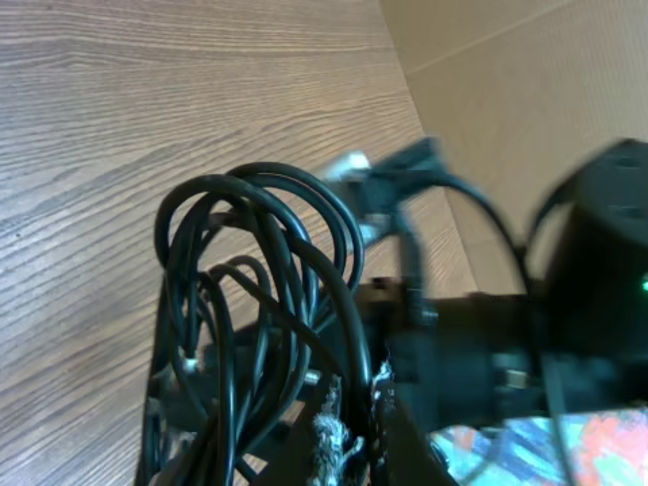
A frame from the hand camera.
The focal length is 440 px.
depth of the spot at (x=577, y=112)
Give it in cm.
Somewhere near 75.4 cm.

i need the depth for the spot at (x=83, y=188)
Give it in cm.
Maybe 36.6 cm.

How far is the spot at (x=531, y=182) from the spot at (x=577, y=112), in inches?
Best guess: 6.0 in.

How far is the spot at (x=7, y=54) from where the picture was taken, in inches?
13.6 in or so.

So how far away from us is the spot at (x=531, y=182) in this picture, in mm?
Depth: 839 mm.

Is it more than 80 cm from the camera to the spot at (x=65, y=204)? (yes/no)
No

